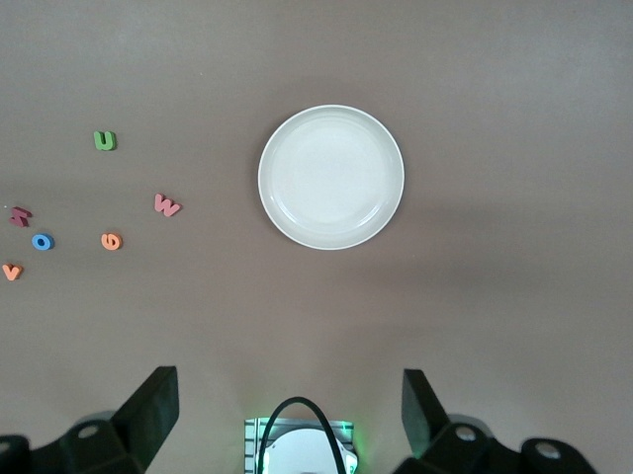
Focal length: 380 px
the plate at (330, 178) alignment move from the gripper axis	right by 31 mm; up by 100 mm
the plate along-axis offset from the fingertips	389 mm
